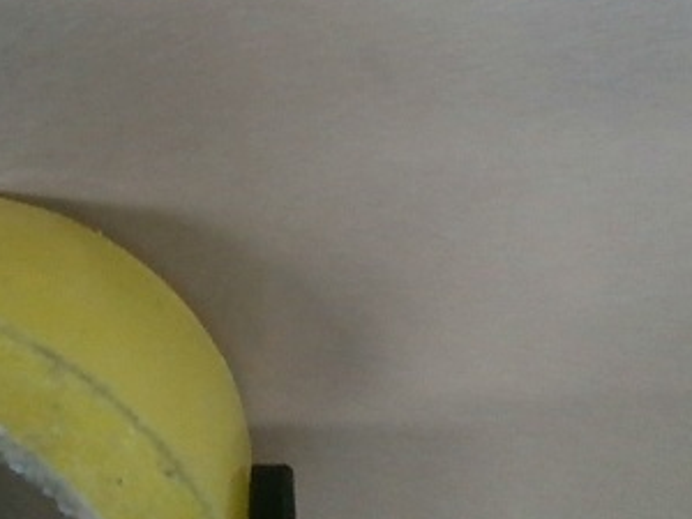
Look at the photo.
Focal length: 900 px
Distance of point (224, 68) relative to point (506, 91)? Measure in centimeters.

Between point (506, 91) and point (224, 68), the distance is 4.5 cm.

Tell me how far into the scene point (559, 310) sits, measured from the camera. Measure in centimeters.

The distance from the camera to point (559, 310) is 15.7 cm.

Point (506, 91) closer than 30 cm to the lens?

Yes

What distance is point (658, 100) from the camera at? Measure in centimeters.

Looking through the camera, point (658, 100) is about 14.5 cm away.

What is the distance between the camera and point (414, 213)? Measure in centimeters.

The estimated depth of point (414, 213) from the camera is 15.0 cm.

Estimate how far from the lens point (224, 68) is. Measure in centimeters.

Point (224, 68) appears at a camera distance of 14.1 cm.

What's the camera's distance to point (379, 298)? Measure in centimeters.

Measured from the camera, point (379, 298) is 15.5 cm away.

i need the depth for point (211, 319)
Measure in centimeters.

The camera is separated from point (211, 319) by 15.7 cm.

